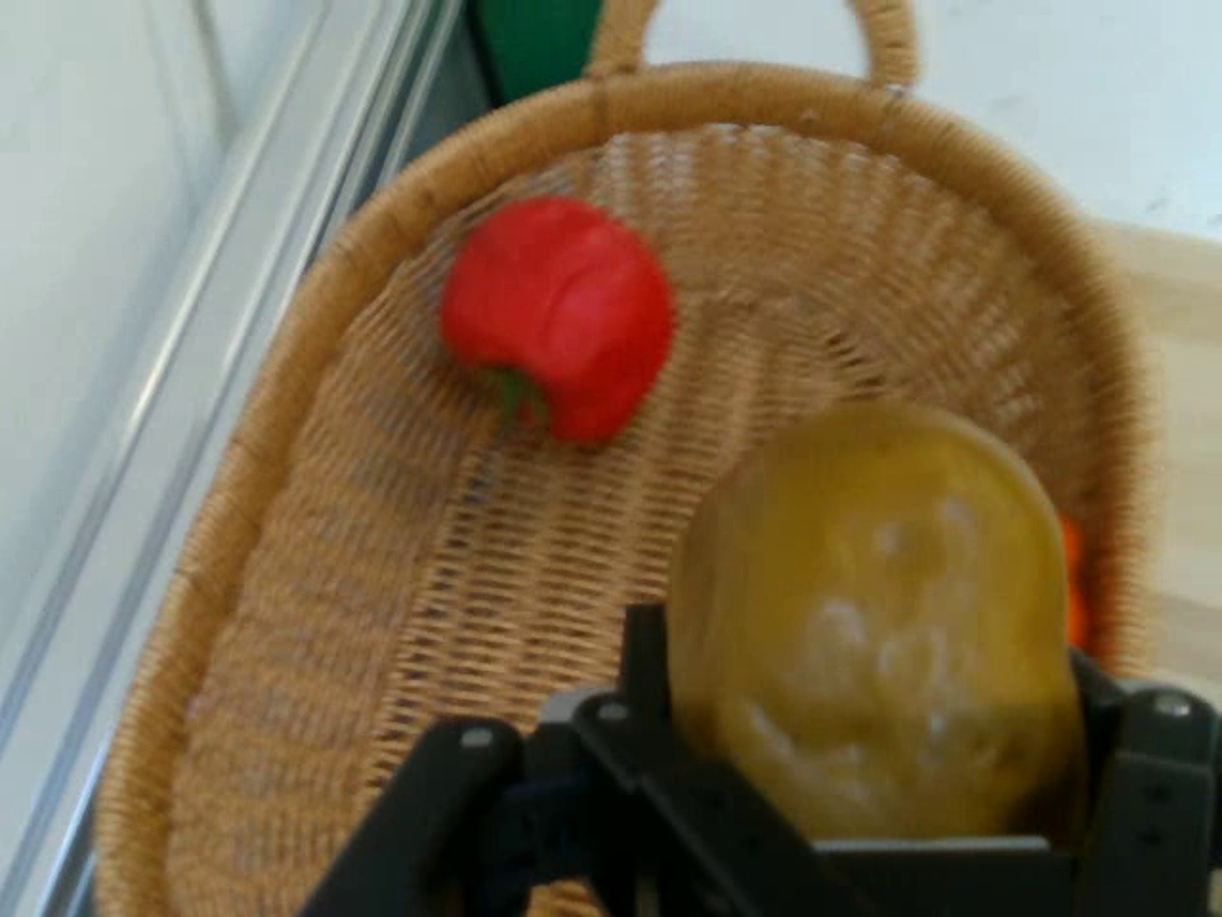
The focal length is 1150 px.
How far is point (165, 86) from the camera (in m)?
0.519
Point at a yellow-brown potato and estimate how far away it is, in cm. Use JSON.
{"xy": [867, 600], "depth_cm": 13.4}
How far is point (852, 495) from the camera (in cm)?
14.2
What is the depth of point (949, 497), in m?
0.141
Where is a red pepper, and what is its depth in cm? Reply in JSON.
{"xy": [558, 295], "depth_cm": 36.2}
